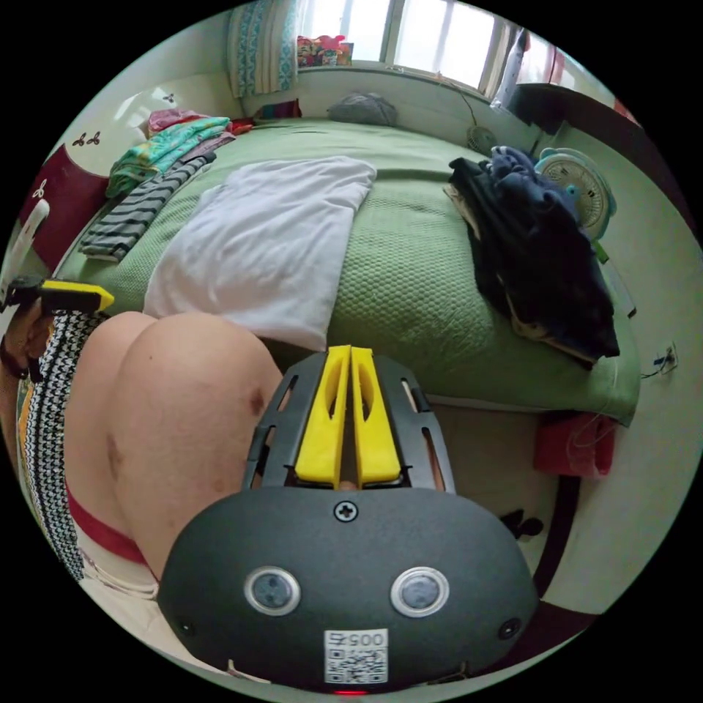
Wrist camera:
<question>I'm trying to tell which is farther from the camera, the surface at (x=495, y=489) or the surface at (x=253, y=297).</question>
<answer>The surface at (x=495, y=489).</answer>
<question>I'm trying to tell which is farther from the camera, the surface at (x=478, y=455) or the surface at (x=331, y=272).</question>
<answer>The surface at (x=478, y=455).</answer>
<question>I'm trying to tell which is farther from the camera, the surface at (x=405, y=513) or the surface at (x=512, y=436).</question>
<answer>The surface at (x=512, y=436).</answer>
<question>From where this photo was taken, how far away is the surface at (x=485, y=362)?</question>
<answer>8.7 inches.</answer>
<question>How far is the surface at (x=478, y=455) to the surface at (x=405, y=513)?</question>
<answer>31.3 inches.</answer>
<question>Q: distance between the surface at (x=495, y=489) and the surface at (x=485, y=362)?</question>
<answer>28.3 inches.</answer>
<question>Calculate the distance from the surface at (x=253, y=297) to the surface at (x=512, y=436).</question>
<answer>37.9 inches.</answer>
